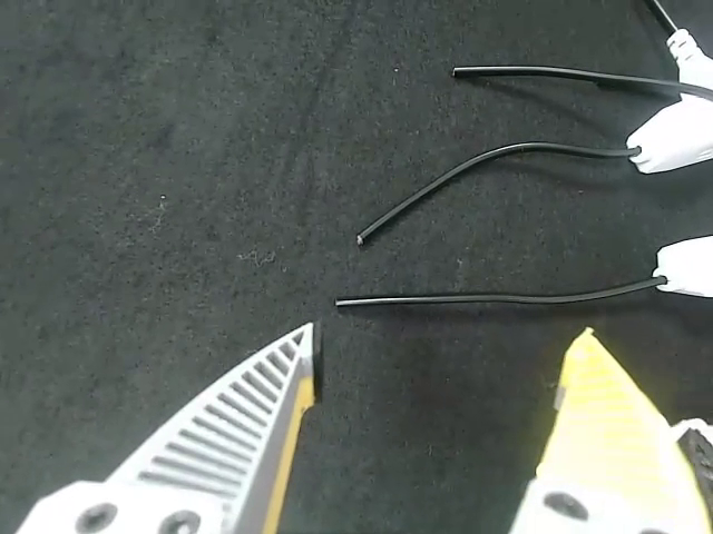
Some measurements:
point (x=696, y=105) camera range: 20 cm
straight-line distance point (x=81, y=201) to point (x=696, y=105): 24 cm
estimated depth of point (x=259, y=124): 21 cm
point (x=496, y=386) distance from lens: 19 cm
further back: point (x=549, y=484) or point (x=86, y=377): point (x=86, y=377)
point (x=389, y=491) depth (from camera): 18 cm
